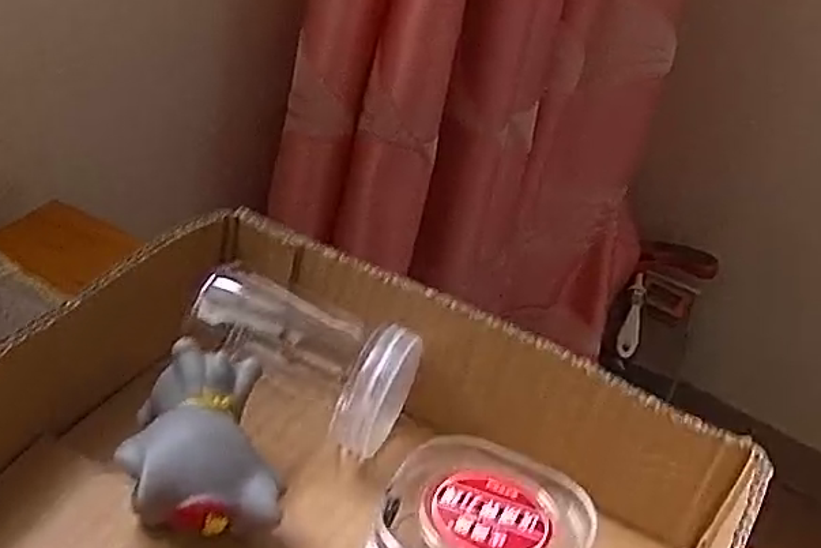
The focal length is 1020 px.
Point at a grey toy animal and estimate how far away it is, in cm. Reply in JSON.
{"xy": [200, 479], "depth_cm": 33.9}
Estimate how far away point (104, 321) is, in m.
0.389
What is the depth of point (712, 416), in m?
1.369
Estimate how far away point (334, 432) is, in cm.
41.0
